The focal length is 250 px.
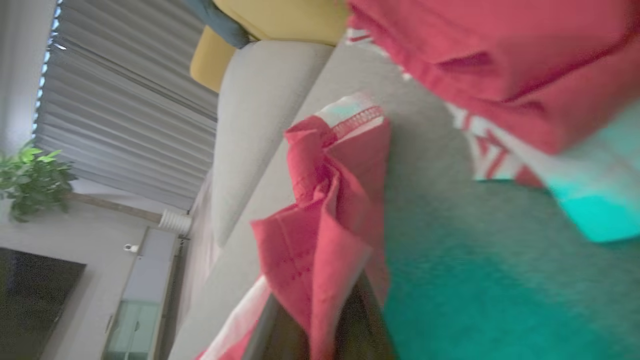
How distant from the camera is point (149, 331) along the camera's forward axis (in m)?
1.967

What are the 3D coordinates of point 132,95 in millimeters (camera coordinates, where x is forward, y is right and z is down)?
(3029, -2371, -1314)

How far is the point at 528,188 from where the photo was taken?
86mm

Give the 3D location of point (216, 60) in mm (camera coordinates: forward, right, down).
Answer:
(2382, -1020, -1368)

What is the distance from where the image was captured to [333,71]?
26.0 cm

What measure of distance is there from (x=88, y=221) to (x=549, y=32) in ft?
12.849

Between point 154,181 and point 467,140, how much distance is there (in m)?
4.365

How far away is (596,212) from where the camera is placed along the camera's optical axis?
6.4 cm

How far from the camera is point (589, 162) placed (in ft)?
0.207

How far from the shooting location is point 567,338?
0.068 metres

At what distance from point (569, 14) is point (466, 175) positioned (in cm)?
5.9

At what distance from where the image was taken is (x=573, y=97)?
6.2 centimetres

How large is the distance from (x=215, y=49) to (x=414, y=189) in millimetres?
2826

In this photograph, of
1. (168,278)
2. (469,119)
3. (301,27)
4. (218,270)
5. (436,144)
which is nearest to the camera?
(469,119)

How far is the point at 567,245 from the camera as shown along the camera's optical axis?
0.243 feet

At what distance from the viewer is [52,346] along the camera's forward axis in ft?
5.821

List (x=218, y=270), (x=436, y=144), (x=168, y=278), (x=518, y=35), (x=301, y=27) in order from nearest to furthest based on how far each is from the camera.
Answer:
1. (x=518, y=35)
2. (x=436, y=144)
3. (x=218, y=270)
4. (x=301, y=27)
5. (x=168, y=278)

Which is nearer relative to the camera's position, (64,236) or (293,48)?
(293,48)

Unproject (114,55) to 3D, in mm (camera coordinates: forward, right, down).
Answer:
(2772, -2416, -1696)

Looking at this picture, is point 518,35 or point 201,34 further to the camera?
point 201,34

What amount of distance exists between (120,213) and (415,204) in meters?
4.019

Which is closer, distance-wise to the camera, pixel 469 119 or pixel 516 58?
pixel 516 58

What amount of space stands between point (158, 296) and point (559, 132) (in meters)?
2.842
